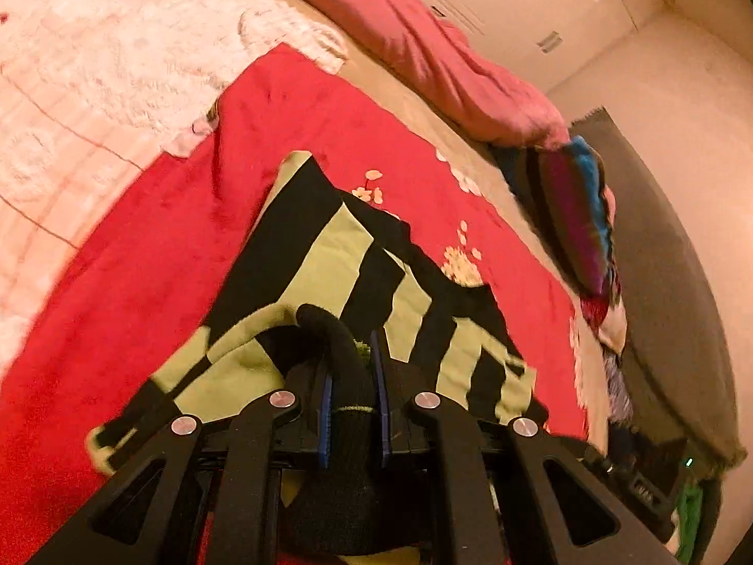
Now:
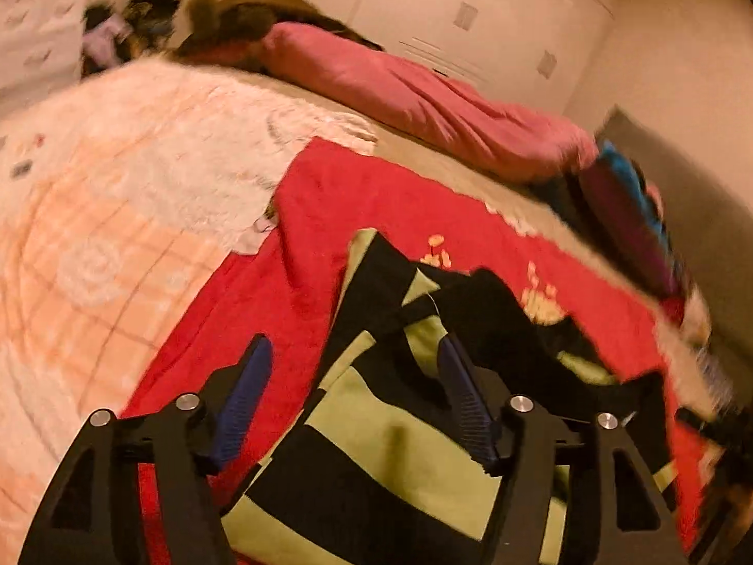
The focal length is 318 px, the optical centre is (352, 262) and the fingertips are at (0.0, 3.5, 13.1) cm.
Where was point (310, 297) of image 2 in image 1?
[231, 210]
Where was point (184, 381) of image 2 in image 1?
[97, 284]
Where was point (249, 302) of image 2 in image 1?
[171, 208]
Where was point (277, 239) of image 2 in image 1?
[211, 144]
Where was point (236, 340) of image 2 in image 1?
[152, 246]
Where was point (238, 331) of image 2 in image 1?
[155, 237]
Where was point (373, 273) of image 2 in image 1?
[297, 197]
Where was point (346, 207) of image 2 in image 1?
[290, 122]
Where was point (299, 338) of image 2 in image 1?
[212, 251]
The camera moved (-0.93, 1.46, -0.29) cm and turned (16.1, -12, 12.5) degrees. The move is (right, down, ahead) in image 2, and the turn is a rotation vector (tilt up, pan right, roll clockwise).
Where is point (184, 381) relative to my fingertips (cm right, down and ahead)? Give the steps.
In image 1: (97, 284)
Lens distortion: significant, but it mostly cancels in the depth
Without the rotation = (97, 284) rotated by (-16.1, 12, -12.5) degrees = (196, 415)
Parallax in y = 415 - 381 = 34 px
Pixels from centre = 415 - 262 = 153 px
Depth = (focal length · move down - pixels from centre · move ahead) / parallax = (318 · 1.46 - 153 · (-0.29)) / 34 = (464.28 - (-44.37)) / 34 = 508.65 / 34 = 15.0 cm
Right of the camera ≈ -9.4 cm
Down from the camera ≈ 6.6 cm
Offset = (right, down, depth) - fingertips = (-9.4, 6.6, 15.0) - (0.0, 3.5, 13.1) = (-9.4, 3.1, 1.9) cm
Is that point where the fingertips would close? no
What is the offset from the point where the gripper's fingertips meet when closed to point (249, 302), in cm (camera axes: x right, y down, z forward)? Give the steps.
In image 1: (171, 208)
Lens distortion: too large to triangulate
Estimated depth ≈ 21.4 cm
Right of the camera ≈ -7.2 cm
Down from the camera ≈ 2.8 cm
Offset = (right, down, depth) - fingertips = (-7.2, 2.8, 21.4) - (0.0, 3.5, 13.1) = (-7.2, -0.7, 8.3) cm
Is that point where the fingertips would close? no
